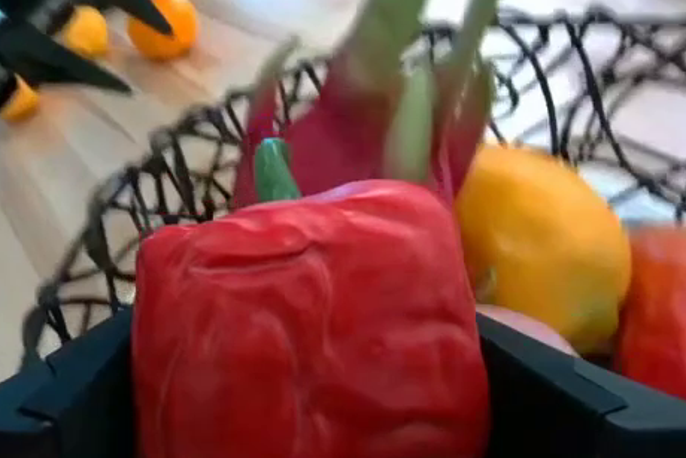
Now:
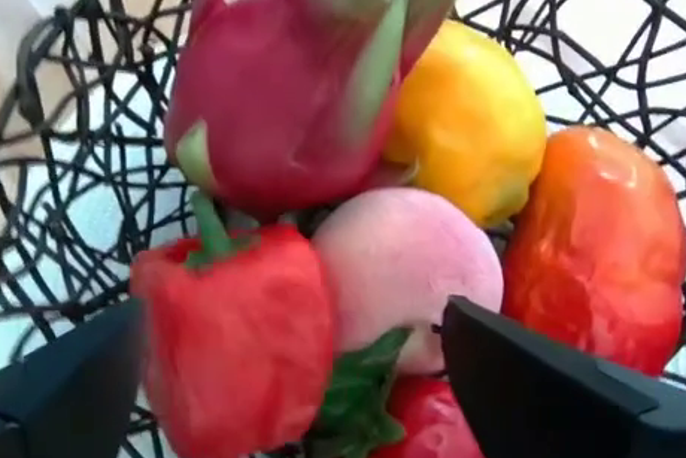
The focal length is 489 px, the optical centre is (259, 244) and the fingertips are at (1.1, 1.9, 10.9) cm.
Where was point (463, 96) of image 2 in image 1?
[523, 206]
